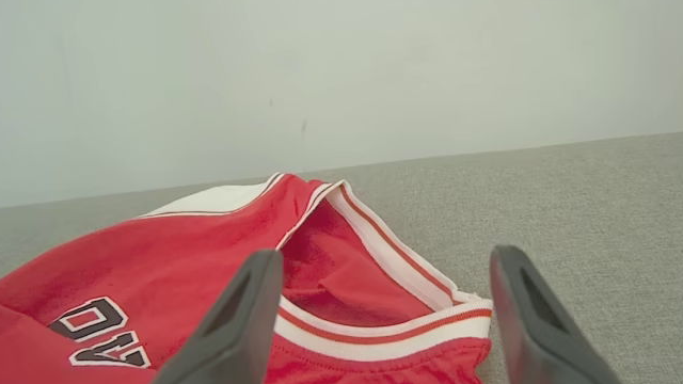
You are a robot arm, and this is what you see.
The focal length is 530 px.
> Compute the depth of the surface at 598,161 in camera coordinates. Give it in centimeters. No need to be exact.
41 cm
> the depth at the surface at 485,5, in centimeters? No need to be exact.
58 cm
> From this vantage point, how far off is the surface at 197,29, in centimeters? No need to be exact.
64 cm
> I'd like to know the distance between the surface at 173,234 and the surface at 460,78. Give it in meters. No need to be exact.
0.40 m
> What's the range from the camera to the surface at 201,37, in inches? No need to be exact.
25 in
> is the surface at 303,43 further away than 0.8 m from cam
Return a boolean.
false
